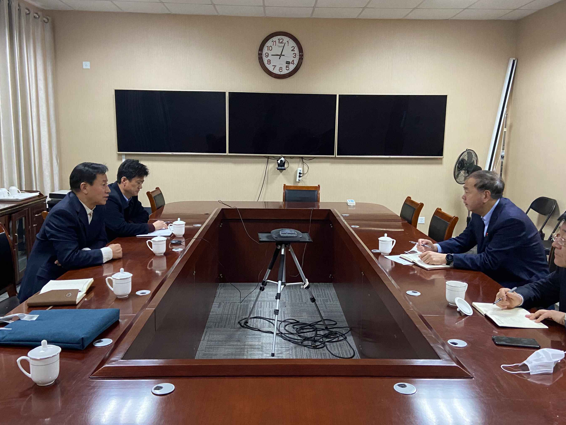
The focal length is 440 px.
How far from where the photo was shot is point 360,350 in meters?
2.71

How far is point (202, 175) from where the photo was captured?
5.59 metres

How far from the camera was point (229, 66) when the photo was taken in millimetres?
5360

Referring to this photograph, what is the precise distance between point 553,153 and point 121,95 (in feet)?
16.3

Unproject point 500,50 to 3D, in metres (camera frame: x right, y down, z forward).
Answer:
(2.71, -2.01, 5.39)

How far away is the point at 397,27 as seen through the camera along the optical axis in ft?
17.4

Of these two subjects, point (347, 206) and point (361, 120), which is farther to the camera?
point (361, 120)

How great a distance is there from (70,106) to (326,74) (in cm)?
317

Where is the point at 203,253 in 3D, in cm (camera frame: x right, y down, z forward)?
(-54, 27, 299)

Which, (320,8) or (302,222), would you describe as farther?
(320,8)

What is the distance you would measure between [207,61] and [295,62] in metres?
1.07

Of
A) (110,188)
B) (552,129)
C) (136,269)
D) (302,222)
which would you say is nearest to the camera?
(136,269)

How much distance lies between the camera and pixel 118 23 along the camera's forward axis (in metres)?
5.23

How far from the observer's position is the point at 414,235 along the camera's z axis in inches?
122

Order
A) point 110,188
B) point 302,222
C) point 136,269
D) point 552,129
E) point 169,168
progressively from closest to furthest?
point 136,269 → point 110,188 → point 302,222 → point 552,129 → point 169,168

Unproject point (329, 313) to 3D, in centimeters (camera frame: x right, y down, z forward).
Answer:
(36, 78, 341)

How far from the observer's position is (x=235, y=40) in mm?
5309

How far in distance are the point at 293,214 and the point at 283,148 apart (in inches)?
71.5

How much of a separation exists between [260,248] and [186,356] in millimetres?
1588

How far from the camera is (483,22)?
533 centimetres

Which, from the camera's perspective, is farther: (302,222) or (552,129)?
(552,129)

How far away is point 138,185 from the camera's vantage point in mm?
3322

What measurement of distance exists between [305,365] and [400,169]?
4.76m
